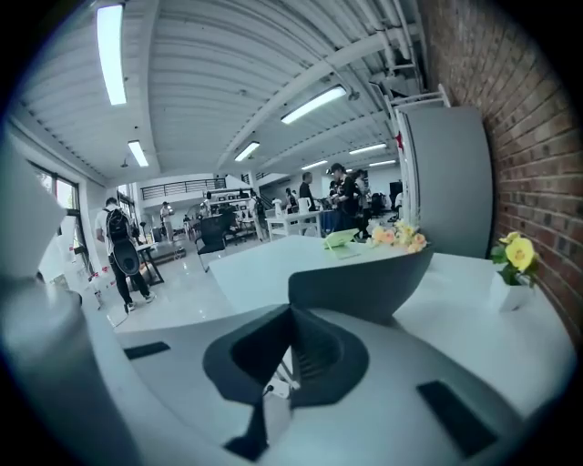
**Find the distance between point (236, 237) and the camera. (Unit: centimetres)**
Maybe 431.6 cm.

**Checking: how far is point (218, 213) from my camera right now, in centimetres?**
Its depth is about 429.3 cm.

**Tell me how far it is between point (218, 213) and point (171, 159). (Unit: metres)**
Looks like 2.197 m.

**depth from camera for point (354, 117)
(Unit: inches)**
It's about 102.9 in away.

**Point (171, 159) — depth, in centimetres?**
Looks like 287.7 cm.

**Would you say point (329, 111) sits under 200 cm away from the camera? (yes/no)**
No

